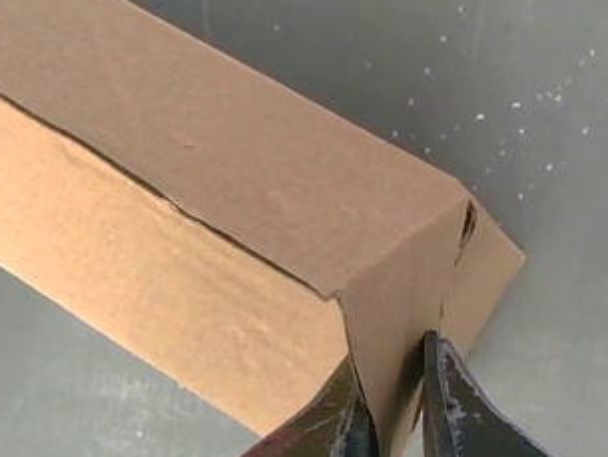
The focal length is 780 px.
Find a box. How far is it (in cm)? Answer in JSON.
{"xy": [252, 242], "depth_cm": 13.3}
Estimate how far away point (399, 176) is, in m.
0.154
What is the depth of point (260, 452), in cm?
9.3
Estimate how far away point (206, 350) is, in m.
0.157
